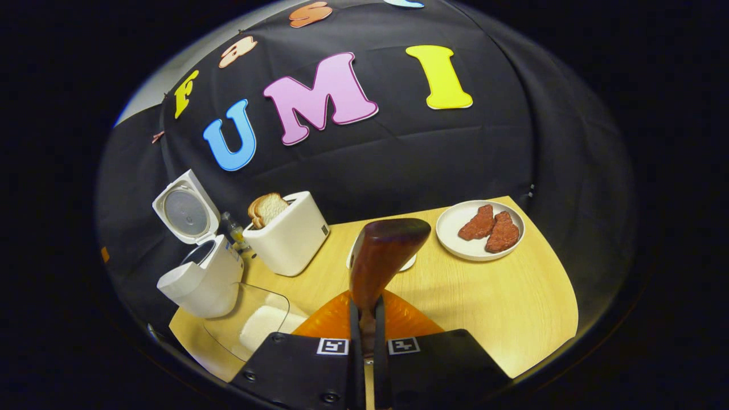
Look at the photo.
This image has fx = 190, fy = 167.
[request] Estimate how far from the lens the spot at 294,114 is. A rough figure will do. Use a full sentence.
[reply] From the lens, the spot at 294,114 is about 516 mm away.
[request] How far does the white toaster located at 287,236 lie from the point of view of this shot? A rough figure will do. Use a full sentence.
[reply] In camera coordinates, the white toaster located at 287,236 has a depth of 401 mm.
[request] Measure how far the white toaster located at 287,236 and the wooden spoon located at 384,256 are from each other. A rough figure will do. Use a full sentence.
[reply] The estimated distance from the wooden spoon located at 384,256 to the white toaster located at 287,236 is 377 mm.
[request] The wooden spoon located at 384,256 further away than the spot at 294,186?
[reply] No
